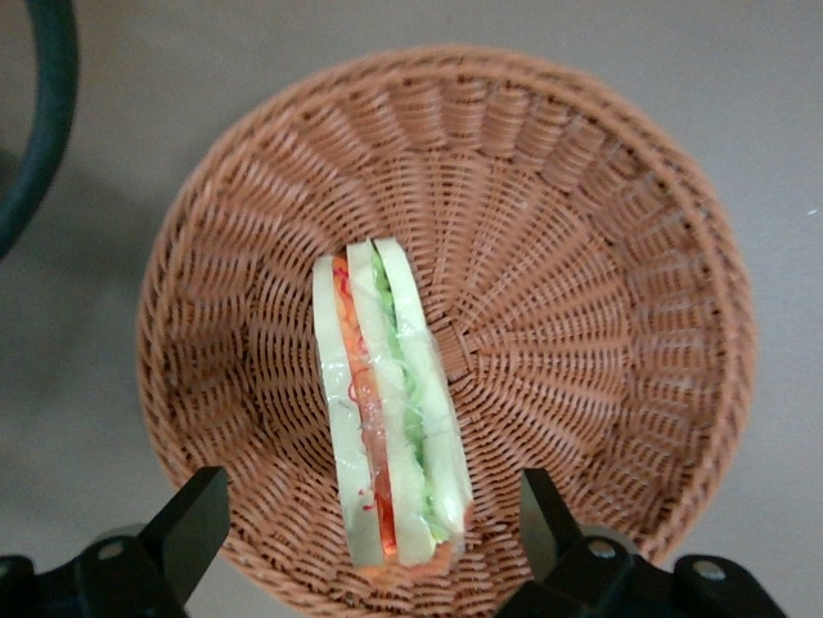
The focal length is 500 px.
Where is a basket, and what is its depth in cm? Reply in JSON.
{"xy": [579, 323], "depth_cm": 27.2}
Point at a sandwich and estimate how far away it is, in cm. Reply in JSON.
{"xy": [387, 412], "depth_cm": 20.9}
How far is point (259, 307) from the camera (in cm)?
27.8
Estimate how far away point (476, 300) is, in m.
0.27
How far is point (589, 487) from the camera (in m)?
0.28
